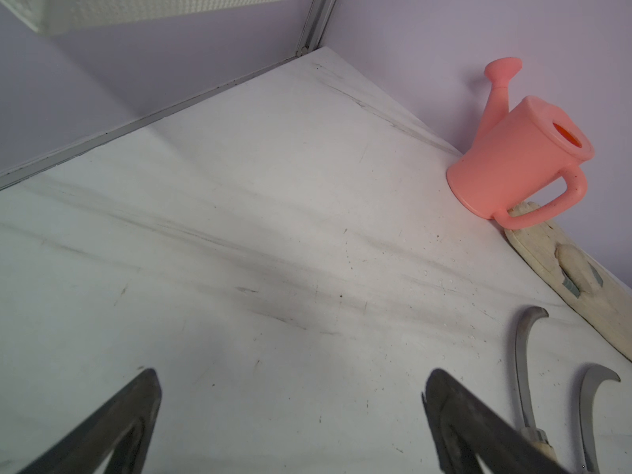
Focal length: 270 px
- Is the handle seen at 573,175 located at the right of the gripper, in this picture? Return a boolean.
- True
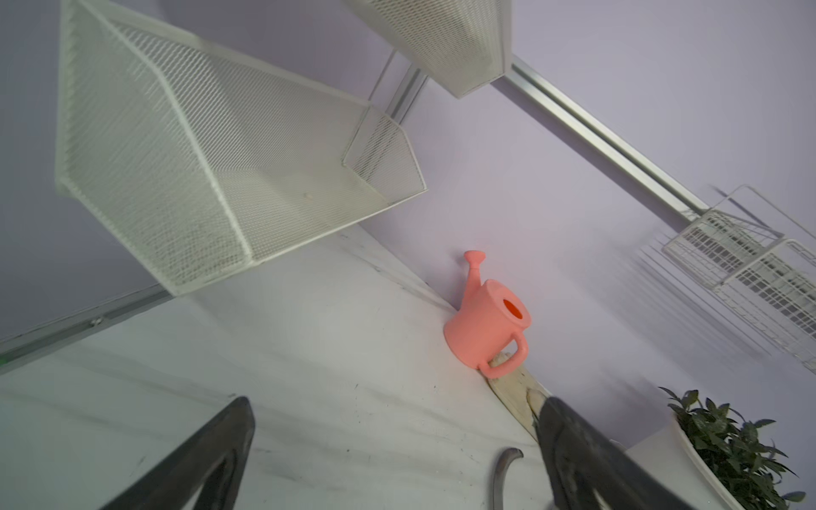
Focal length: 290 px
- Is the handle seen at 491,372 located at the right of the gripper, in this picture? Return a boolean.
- True
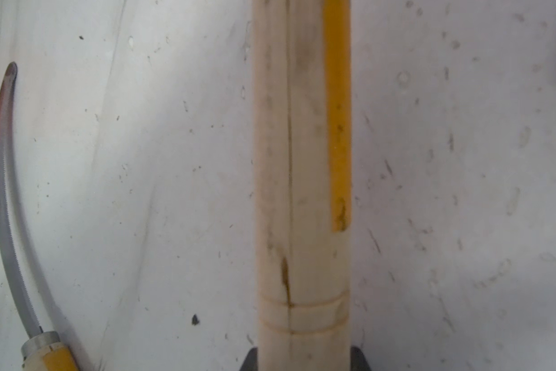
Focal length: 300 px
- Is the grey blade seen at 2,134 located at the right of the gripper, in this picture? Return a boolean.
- False
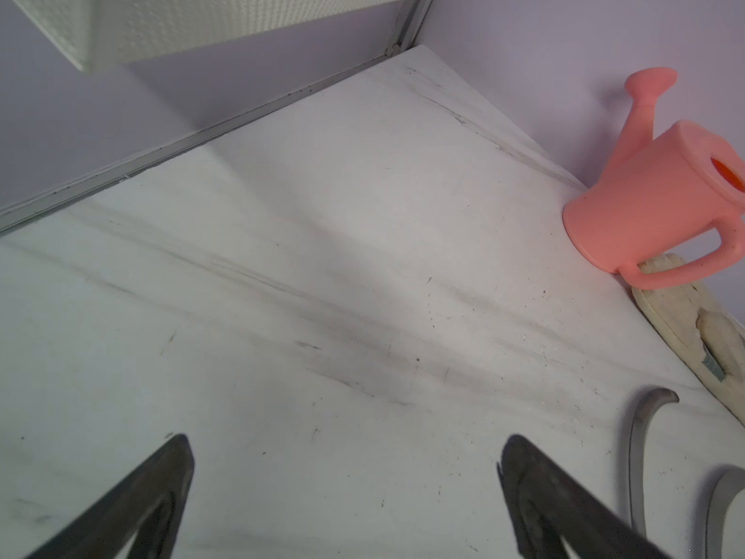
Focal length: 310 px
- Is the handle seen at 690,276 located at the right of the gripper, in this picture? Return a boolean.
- True
